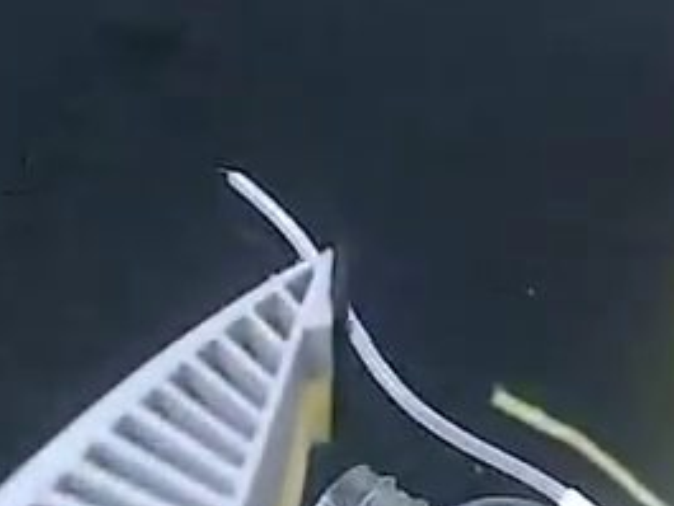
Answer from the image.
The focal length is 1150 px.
Distance between point 504,387 and point 278,263 please
(in inches)

approx. 2.3 inches

Is the separation between point 306,212 and the camera under 20 inches?

yes

How much farther than point 143,219 is point 72,1 from the camera, in inches?

approx. 2.1 inches

What is the distance between the camera and point 504,387, in inches?

approx. 9.6 inches

distance camera point 370,87
(in inches)

approx. 12.2 inches

